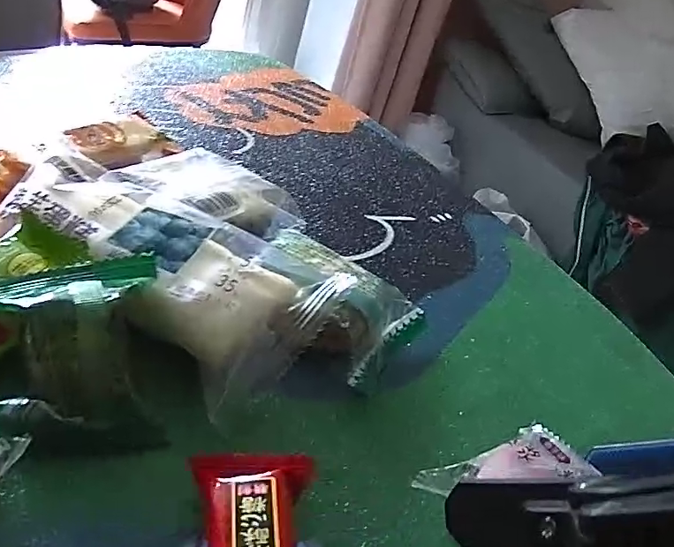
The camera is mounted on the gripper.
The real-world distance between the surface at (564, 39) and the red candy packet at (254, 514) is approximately 203.0 centimeters.
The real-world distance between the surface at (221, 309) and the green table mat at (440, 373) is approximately 10.0 centimeters.
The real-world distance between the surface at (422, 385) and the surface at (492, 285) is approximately 10.1 centimeters.
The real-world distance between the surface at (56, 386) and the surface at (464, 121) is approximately 188.0 centimeters.
